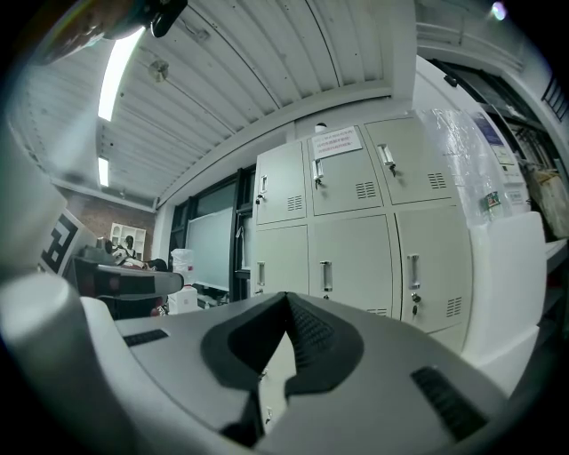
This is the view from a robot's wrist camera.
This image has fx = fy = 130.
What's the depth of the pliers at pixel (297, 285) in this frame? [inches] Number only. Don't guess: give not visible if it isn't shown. not visible
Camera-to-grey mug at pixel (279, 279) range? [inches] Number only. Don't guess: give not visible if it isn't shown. not visible
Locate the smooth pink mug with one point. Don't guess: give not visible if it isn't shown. not visible
farther from camera: the point at (192, 211) or the point at (326, 290)? point at (192, 211)
Give a pixel on the lockers, and its distance along the optical axis in inches. Don't guess: give not visible if it isn't shown. (356, 231), 17.5 inches
distance camera the point at (391, 157)
[inches] Number only. 16.5
